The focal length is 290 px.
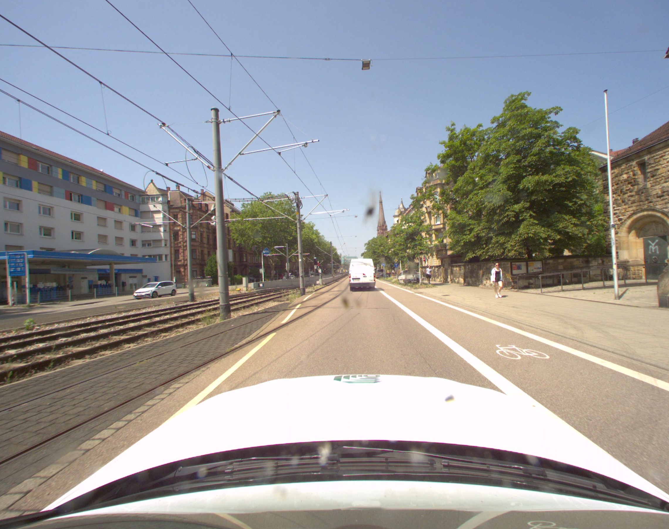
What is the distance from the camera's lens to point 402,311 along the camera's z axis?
1045 centimetres

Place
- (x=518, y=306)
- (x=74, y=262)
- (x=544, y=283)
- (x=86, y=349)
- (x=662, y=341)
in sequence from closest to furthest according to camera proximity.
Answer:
(x=662, y=341) → (x=86, y=349) → (x=518, y=306) → (x=544, y=283) → (x=74, y=262)

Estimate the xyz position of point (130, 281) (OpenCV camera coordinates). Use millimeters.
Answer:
(-36736, 3138, 54452)

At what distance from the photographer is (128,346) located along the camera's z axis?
753 cm

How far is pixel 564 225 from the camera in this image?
14.0 metres

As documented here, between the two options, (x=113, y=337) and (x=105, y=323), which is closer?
(x=113, y=337)

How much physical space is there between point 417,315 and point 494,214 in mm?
10431

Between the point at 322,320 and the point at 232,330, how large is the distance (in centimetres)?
260

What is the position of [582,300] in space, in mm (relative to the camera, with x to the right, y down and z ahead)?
(9652, 1383, 10416)

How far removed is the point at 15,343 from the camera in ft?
30.0

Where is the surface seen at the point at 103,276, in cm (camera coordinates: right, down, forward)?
(-3762, 197, 4960)

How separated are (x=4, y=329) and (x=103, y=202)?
47.5m

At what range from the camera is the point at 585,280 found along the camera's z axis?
15.8 m

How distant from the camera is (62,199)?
43.0 m

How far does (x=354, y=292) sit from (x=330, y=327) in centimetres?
1359

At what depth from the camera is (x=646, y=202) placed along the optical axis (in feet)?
45.2

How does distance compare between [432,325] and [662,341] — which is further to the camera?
[432,325]

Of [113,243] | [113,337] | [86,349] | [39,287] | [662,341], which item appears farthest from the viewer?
[113,243]

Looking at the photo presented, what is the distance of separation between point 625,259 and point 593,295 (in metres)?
6.68

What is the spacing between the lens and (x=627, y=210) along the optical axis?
48.6ft

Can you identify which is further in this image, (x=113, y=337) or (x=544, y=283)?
(x=544, y=283)

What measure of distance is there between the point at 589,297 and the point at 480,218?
32.7ft

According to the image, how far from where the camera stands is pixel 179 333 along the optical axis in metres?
8.73
